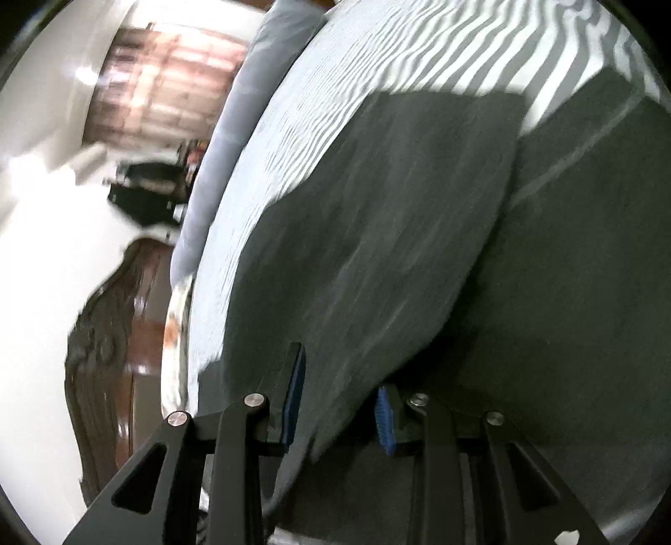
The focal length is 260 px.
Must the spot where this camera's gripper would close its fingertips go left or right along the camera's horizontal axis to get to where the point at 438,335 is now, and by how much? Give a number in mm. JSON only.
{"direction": "right", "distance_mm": 39}

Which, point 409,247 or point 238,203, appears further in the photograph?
point 238,203

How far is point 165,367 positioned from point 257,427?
39.93 inches

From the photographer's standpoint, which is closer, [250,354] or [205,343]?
[250,354]

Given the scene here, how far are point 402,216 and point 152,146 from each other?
12.967 ft

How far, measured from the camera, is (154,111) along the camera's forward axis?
2.134 m

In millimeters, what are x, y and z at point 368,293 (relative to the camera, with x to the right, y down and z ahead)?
(15, 4, 112)

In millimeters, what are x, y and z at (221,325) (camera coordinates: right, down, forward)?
(-194, 70, 410)

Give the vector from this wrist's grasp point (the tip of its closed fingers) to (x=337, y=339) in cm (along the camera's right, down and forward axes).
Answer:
(0.0, -1.1, -0.9)

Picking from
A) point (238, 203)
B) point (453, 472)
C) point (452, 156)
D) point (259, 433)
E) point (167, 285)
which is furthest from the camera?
point (167, 285)

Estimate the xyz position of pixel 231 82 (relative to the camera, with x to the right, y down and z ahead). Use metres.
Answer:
(-1.257, -2.474, 2.241)

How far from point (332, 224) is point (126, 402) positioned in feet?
4.920

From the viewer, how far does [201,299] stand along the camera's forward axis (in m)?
0.713

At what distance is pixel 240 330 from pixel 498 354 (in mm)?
151

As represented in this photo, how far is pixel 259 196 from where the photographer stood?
36.8cm

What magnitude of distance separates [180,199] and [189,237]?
1.456 metres

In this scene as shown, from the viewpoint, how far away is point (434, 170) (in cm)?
9.8

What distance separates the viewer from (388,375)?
9.1 centimetres

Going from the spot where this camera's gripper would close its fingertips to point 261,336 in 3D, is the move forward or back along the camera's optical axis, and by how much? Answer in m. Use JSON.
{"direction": "forward", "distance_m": 0.030}

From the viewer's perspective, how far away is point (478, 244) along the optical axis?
0.081 m

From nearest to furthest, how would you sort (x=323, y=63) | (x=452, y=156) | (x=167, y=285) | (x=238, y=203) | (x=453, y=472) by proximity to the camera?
(x=453, y=472)
(x=452, y=156)
(x=323, y=63)
(x=238, y=203)
(x=167, y=285)

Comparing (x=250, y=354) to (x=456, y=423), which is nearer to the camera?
(x=456, y=423)

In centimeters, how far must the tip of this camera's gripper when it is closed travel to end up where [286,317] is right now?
4.1

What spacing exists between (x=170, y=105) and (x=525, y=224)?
376.7 cm

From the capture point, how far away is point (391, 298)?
10.2 cm

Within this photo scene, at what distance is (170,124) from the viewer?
2382 mm

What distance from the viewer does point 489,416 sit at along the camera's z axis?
0.197 ft
